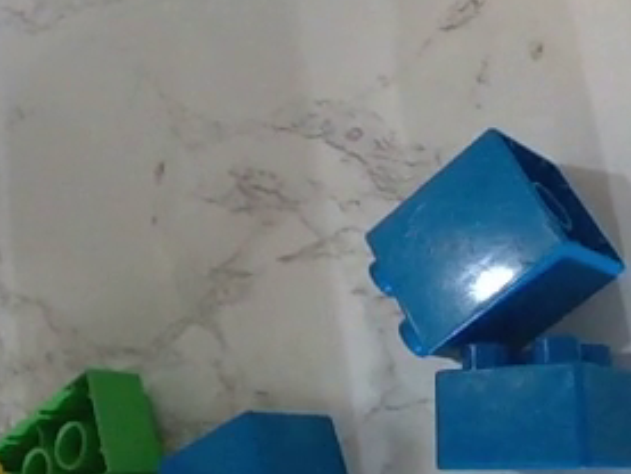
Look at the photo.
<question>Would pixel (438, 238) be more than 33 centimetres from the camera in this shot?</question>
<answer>no</answer>
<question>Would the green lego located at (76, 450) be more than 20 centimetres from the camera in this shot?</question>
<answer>yes</answer>
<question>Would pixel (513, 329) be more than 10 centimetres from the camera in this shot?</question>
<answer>yes</answer>
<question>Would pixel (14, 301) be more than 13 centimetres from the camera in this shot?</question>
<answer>yes</answer>
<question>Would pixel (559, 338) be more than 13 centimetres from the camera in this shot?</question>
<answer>yes</answer>
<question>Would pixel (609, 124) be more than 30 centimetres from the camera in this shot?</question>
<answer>no</answer>
